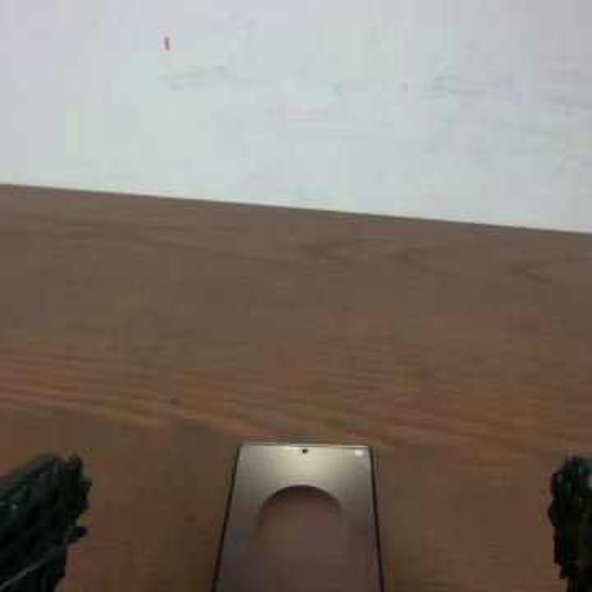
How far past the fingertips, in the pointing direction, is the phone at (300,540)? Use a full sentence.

To be level with the phone at (300,540), the gripper must still advance 4.4 in.

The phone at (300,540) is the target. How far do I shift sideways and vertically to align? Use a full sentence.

In the plane perpendicular to the gripper's axis, the tool must move to align with the phone at (300,540) by 0.4 in to the left and 6.0 in down.

